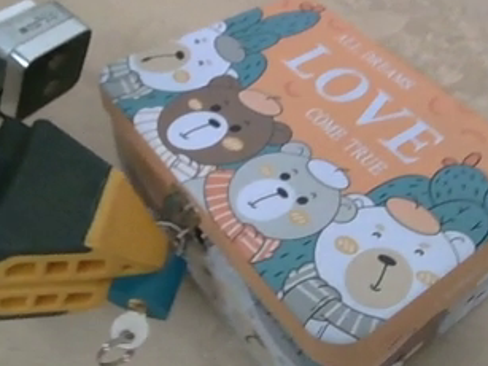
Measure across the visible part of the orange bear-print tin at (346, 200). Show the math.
Real size ≈ 18.6 cm
Edges: (201, 27), (452, 325)
Size in the image = √((452 - 201)² + (325 - 27)²) = 390 px
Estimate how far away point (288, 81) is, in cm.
29.9
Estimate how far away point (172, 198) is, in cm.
26.7
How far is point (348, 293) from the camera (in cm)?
21.9
